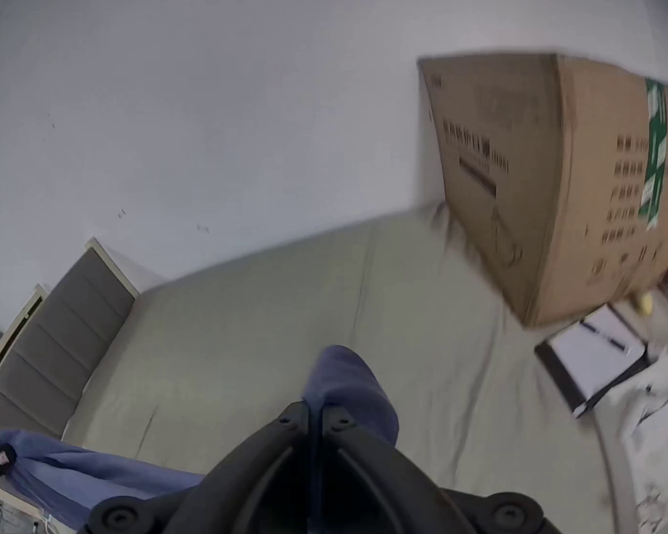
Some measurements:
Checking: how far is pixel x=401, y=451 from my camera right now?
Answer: 38 cm.
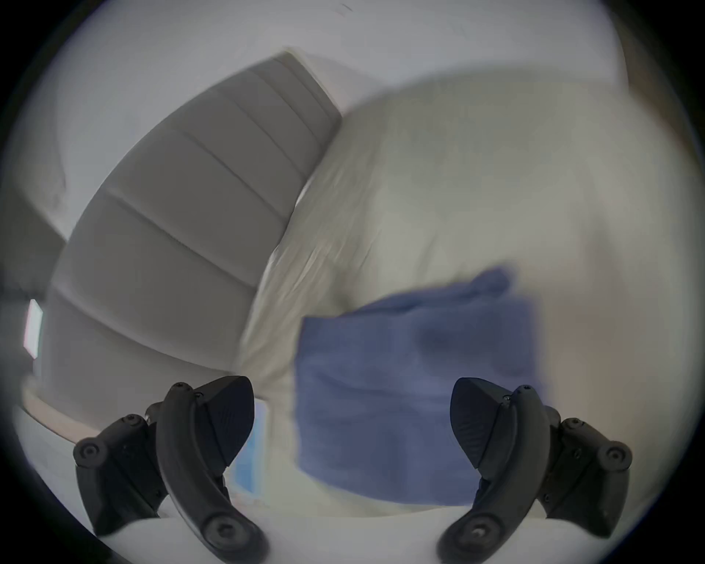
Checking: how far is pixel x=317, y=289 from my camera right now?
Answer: 28 cm.
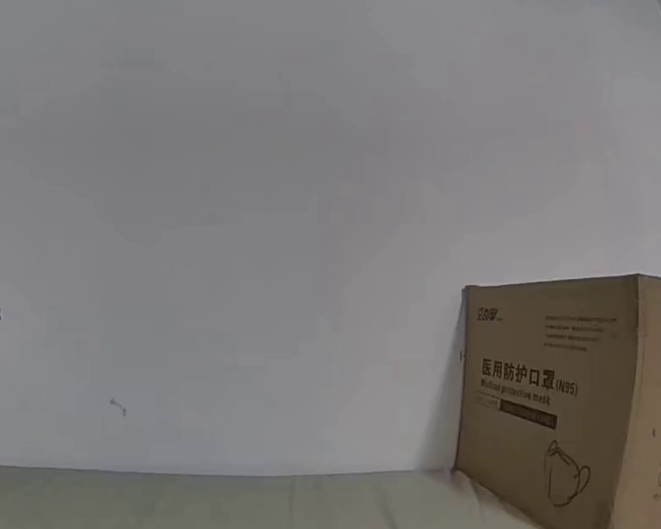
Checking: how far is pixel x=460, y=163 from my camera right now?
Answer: 140 cm.
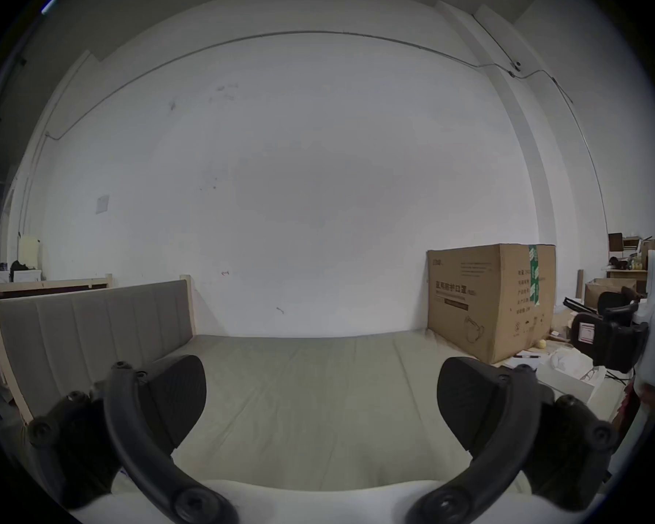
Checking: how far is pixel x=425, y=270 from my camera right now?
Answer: 124 cm.
